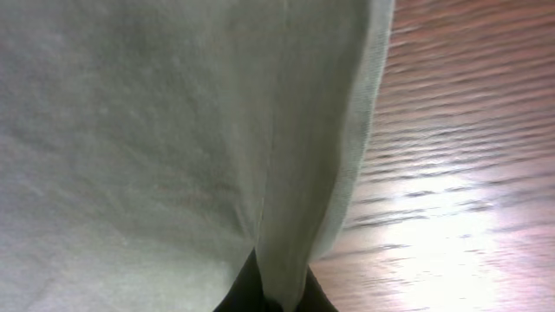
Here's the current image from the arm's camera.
Q: Farther one, the spot at (409, 88) or the spot at (351, 254)? Reply in plain English.
A: Farther: the spot at (351, 254)
Q: Distance of the spot at (532, 165) from the lens? A rough figure will do. Reply in plain English.
A: About 9 cm.
Q: Depth reading at the spot at (554, 202)? A rough figure will do. Reply in plain English.
A: 9 cm or so.
